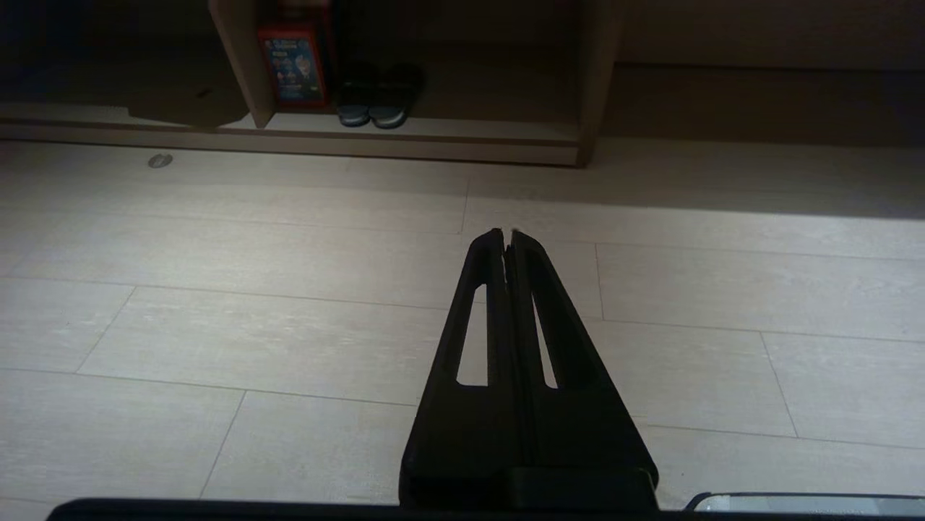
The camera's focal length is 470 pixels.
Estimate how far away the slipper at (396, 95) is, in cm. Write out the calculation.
Actual span ≈ 10.2 cm
Edges: (378, 86), (412, 104)
Span in pixels = √((412 − 378)² + (104 − 86)²) = 38 px
Depth = focal length × actual span ÷ span in pixels = 470 × 10.2 ÷ 38 = 126.2 cm
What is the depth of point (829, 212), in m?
1.043
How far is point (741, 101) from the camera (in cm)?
132.2
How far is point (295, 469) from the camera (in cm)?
70.8
